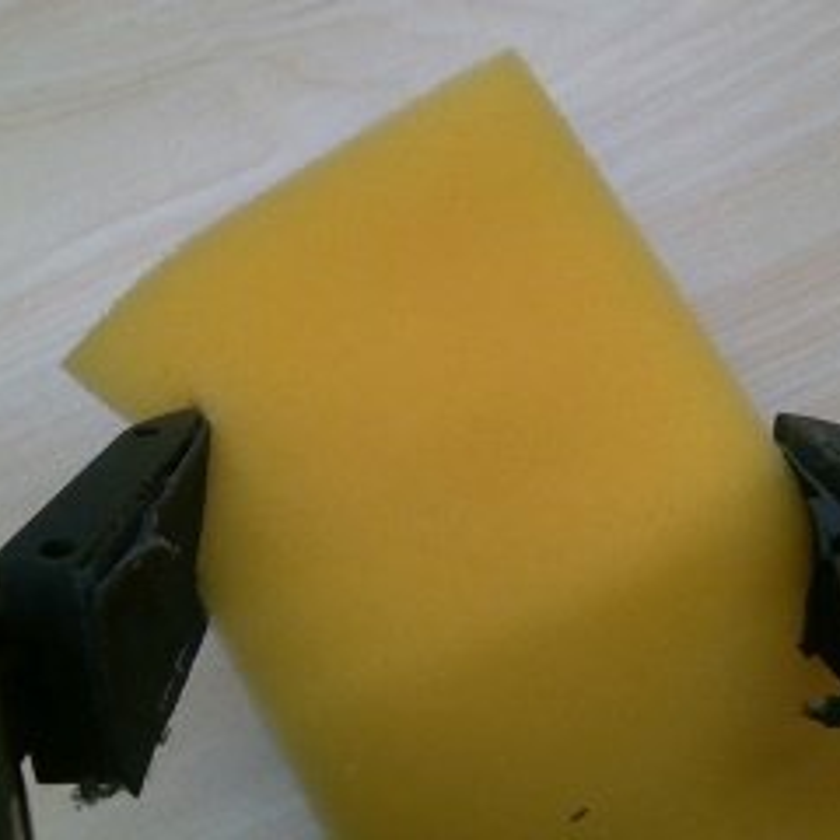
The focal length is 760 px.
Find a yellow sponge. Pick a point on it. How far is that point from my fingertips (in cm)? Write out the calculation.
Where the fingertips would meet: at (495, 470), depth ≈ 11.4 cm
Yellow sponge: at (505, 526), depth ≈ 9.1 cm
Forward = object depth - fingertip depth = 9.1 - 11.4 = -2.3 cm
Right of the fingertips ≈ -0.1 cm
Down from the fingertips ≈ 0.5 cm
Total distance = √(forward² + right² + down²) = √((-2.3)² + (-0.1)² + 0.5²) = 2.4 cm
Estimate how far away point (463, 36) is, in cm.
17.1
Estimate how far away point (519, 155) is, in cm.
11.1
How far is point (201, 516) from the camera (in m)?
0.093
